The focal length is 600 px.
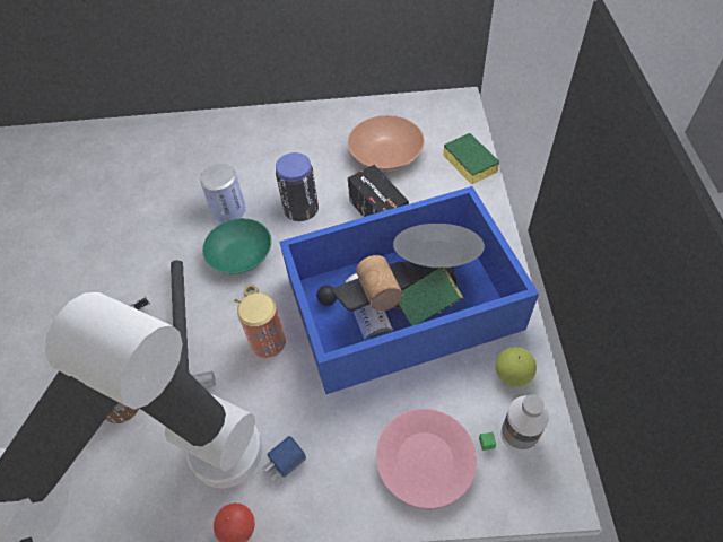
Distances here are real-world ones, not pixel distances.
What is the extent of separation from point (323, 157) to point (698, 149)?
1516 mm

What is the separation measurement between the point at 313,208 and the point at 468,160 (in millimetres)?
352

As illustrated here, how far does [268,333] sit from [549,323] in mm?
1069

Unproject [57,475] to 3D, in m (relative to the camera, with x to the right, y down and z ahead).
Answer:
(-0.344, 0.231, 0.665)

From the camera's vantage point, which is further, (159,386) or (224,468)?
(224,468)

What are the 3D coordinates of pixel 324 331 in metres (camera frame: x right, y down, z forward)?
(-0.068, 0.112, 1.101)

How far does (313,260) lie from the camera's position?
1.134 metres

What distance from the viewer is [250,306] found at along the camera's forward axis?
3.276ft

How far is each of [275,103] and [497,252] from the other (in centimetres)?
72.9

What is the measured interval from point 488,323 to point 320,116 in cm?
71.1

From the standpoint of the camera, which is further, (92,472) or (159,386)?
(92,472)

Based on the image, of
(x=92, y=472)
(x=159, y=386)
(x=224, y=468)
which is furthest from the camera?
(x=92, y=472)

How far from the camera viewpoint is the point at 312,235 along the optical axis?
1.084 m

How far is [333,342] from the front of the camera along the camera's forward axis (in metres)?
1.087

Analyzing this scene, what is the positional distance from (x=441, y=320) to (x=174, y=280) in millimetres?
531

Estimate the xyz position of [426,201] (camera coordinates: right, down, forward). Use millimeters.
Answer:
(121, -130, 1119)

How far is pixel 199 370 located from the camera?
1069mm

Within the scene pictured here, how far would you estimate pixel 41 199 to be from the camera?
1.335m

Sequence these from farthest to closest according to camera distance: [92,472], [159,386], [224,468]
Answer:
[92,472] → [224,468] → [159,386]

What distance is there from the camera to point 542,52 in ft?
8.399

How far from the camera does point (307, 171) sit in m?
1.162

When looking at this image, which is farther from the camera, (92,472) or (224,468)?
(92,472)

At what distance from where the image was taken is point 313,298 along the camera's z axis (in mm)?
1144
